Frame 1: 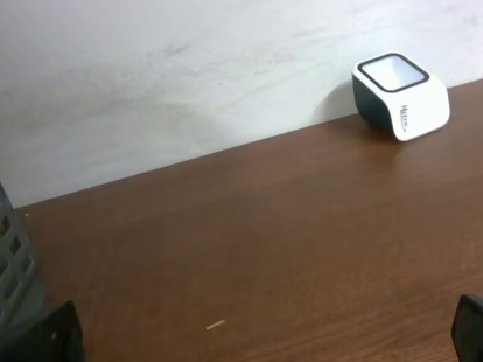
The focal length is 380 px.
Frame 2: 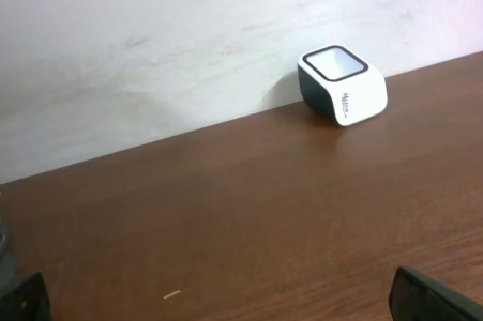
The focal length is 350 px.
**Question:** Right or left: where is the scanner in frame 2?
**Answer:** Right

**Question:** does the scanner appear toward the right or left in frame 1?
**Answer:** Right

